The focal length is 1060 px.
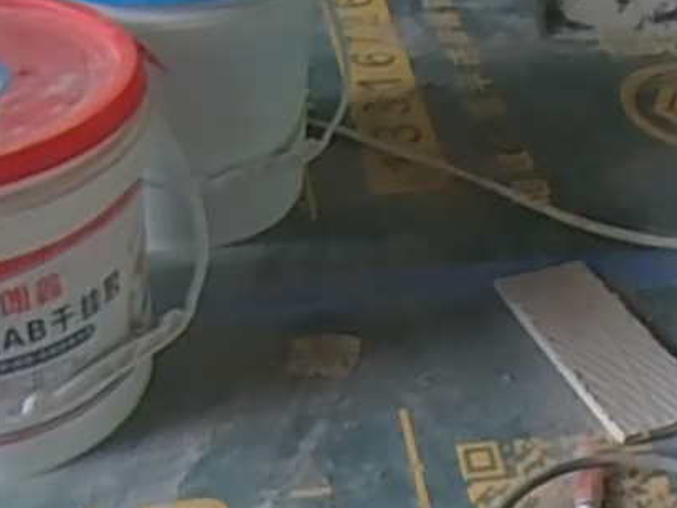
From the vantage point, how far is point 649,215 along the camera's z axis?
788 millimetres

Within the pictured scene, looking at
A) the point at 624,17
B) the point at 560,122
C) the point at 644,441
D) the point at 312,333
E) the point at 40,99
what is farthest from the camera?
the point at 624,17

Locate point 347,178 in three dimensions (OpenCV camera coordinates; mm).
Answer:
(7, -59, 826)

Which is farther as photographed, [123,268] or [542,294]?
[542,294]

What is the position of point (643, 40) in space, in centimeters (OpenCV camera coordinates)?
(30.2, -21.2, 102.9)

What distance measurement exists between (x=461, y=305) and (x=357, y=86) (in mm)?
306

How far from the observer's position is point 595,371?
64.3 centimetres

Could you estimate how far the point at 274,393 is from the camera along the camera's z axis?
636 mm

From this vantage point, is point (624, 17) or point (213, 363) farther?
point (624, 17)

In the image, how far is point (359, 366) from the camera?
65.4 centimetres

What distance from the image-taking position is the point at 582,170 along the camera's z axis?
839 mm

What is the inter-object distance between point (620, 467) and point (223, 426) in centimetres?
22.5

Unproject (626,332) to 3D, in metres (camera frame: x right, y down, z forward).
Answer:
(0.185, 0.051, 0.672)

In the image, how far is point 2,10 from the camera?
589 mm

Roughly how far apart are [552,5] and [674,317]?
1.555 feet

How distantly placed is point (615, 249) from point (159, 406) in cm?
34.2

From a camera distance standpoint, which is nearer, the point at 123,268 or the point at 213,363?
the point at 123,268

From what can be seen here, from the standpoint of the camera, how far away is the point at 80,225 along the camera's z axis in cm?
50.8

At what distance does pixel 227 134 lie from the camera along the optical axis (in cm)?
72.9

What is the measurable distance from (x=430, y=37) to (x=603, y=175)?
0.265 m

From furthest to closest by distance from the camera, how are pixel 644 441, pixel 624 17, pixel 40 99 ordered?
pixel 624 17
pixel 644 441
pixel 40 99

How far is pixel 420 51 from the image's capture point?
990 millimetres

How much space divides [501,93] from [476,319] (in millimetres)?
321
